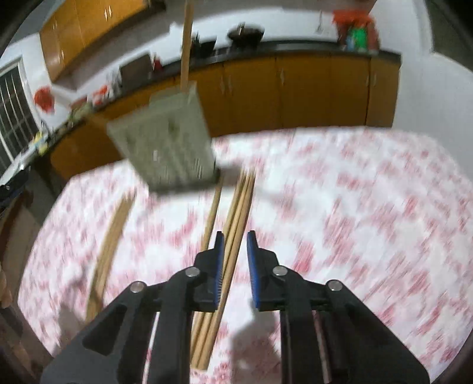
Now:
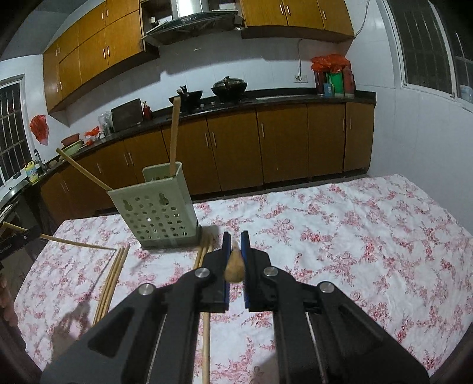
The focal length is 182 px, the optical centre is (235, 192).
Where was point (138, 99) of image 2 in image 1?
[147, 52]
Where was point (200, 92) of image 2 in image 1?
[214, 40]
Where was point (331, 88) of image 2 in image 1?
[354, 42]
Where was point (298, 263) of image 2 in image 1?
[337, 210]
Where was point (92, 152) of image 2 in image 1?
[102, 111]
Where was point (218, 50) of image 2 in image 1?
[231, 0]
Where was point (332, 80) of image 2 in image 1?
[355, 34]
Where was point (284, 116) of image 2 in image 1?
[305, 64]
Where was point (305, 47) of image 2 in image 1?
[326, 0]
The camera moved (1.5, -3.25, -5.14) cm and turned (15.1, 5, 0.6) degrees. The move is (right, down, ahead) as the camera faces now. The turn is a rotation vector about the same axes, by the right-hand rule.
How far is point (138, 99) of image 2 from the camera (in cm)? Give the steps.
Same point in image 1: (147, 52)
Lens distortion: too large to triangulate
Estimated depth ≈ 161.6 cm
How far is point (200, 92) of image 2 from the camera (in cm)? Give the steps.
Same point in image 1: (214, 40)
Lens distortion: too large to triangulate
Estimated depth ≈ 140.5 cm
